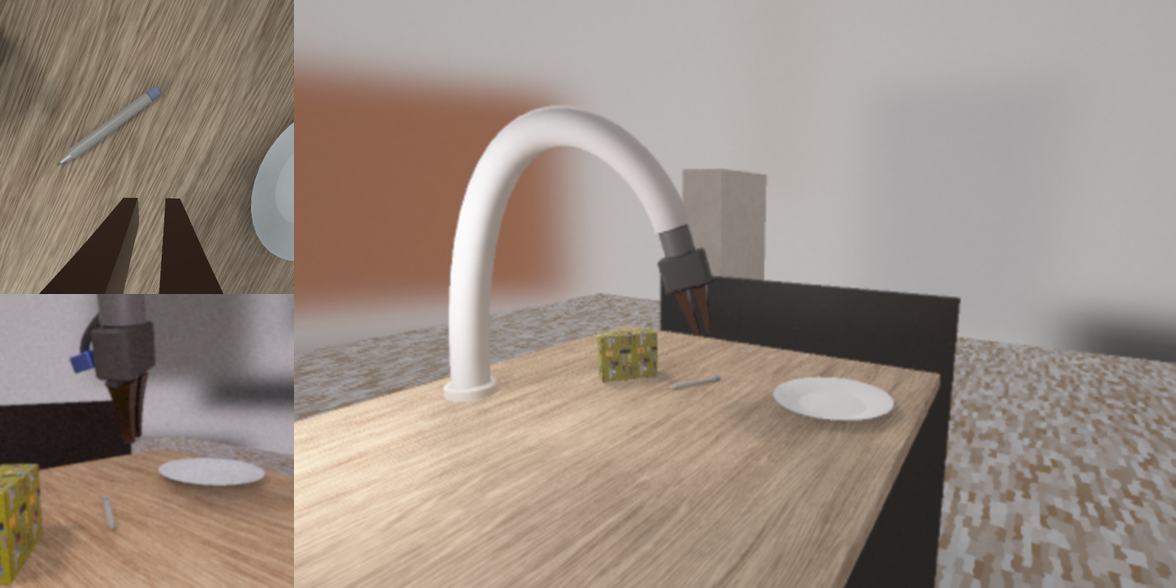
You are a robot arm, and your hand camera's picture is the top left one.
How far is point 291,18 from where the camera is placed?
211 millimetres

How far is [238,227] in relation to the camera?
0.849ft

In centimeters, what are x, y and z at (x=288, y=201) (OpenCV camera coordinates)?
(18.5, 7.2, 25.8)

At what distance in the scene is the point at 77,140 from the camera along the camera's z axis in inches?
8.13

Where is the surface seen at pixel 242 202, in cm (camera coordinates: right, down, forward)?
(11.9, 7.0, 25.2)

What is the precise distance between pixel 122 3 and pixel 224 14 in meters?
0.10

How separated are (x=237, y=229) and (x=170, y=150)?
5.57 inches

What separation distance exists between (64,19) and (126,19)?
5.2cm

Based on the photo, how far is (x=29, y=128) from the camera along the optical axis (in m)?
0.20

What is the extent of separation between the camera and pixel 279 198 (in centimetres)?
25.5

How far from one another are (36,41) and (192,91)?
144 millimetres

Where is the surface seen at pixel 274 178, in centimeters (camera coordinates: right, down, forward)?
(15.5, 3.9, 24.3)

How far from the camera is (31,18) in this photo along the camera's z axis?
7.09 inches

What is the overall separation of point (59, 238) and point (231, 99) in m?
0.23

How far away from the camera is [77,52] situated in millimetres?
190

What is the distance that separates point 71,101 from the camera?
0.20 metres

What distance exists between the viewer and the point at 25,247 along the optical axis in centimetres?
22.2
